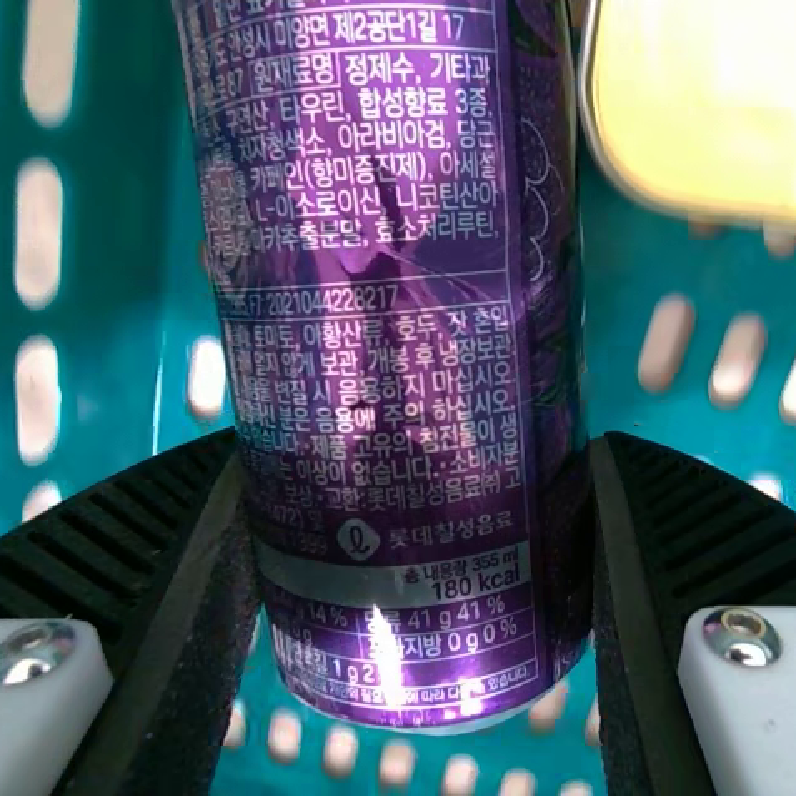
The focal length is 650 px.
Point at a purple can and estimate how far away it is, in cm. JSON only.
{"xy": [383, 145], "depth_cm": 8.2}
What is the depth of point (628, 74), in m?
0.096
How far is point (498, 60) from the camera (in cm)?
8.4
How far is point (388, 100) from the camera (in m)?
0.081
